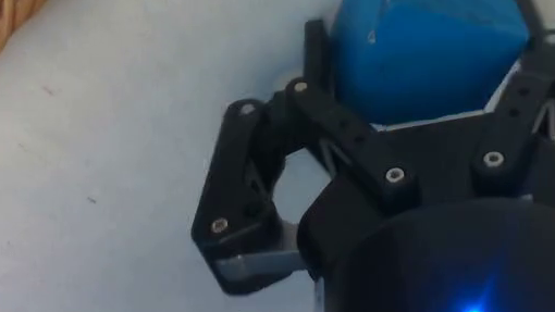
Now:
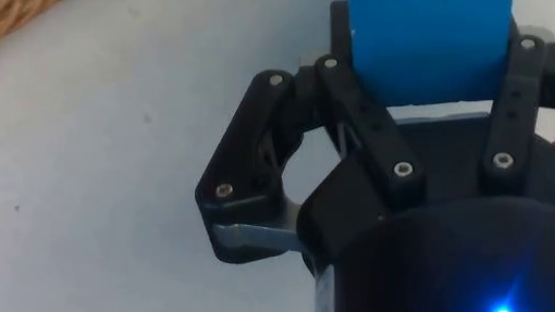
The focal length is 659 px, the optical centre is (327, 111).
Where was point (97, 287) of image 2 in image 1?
out of view
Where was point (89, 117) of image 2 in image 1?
[30, 198]
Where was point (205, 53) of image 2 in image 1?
[142, 122]
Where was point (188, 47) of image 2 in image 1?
[122, 118]
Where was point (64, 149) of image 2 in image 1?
[11, 231]
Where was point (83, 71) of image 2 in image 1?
[10, 153]
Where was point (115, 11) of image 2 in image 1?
[29, 89]
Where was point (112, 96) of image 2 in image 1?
[49, 175]
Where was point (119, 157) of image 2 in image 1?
[72, 233]
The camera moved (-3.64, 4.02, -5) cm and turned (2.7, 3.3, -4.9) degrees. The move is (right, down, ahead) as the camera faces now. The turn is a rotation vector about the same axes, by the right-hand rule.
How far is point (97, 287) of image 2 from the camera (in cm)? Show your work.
Match in image 1: out of view, so can't triangulate
Depth ~ 46.3 cm
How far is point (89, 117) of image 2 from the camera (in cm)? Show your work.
Match in image 1: (30, 198)
Lens distortion: small
Corrected for the turn = (30, 198) rotated by (-2.7, -3.3, 4.9) degrees = (-27, 204)
Parallax in x = -27 - 89 = -116 px
Pixels from centre = -27 - 327 = -354 px
Depth = (focal length * move right - pixels from centre * move ahead) / parallax = (659 * (-3.64) - (-354) * (-5)) / (-116) = (-2398.76 - 1770) / (-116) = -4168.76 / (-116) = 35.9 cm
